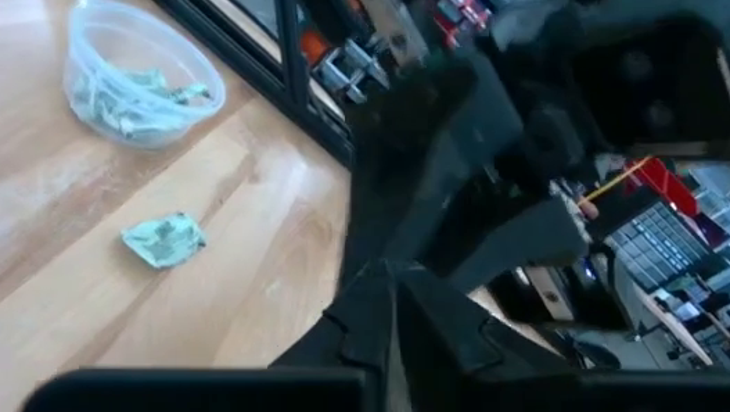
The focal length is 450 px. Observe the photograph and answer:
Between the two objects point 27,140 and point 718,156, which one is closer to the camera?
point 718,156

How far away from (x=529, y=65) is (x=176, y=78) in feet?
0.911

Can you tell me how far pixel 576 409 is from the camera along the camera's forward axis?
38 millimetres

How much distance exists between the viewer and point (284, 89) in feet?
1.652

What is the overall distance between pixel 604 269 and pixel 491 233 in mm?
58

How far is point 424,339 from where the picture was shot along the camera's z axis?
0.081m

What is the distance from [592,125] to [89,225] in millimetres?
243

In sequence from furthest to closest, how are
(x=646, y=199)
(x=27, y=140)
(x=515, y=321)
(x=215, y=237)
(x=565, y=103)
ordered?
(x=646, y=199) → (x=215, y=237) → (x=27, y=140) → (x=515, y=321) → (x=565, y=103)

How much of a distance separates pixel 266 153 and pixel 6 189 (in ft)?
0.751

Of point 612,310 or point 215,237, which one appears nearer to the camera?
point 612,310

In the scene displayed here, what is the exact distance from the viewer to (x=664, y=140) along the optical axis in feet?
0.475

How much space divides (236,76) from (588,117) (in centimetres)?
41.0

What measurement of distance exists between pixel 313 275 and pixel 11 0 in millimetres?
297

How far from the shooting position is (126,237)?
0.244 meters

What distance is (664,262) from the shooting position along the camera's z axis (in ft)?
7.450

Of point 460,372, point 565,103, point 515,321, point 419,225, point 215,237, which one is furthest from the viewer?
point 215,237

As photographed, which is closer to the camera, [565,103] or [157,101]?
[565,103]

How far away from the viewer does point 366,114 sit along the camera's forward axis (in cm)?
15.6

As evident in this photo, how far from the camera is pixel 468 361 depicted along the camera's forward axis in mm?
62

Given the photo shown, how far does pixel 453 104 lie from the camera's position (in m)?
0.135

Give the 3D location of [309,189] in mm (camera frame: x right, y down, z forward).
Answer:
(-55, -16, 438)

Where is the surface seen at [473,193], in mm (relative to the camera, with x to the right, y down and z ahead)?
(38, -4, 162)

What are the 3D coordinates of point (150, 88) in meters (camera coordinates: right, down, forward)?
(-0.158, -0.087, 0.322)
